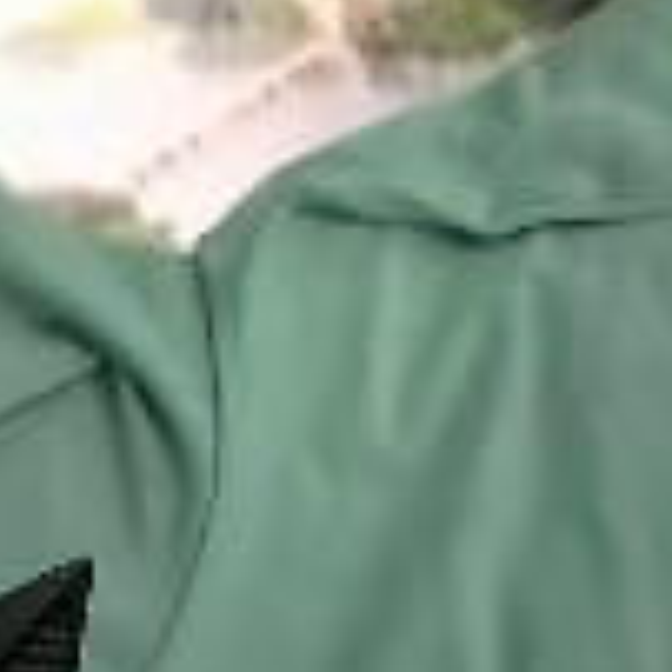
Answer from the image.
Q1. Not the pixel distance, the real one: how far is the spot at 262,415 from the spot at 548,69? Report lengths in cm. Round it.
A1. 14

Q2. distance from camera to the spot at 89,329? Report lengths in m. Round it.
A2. 0.39

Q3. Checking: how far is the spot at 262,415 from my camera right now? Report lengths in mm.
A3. 408

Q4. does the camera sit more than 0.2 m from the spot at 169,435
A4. Yes

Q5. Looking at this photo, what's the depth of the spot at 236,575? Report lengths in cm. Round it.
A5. 40

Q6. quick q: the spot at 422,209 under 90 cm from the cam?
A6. Yes

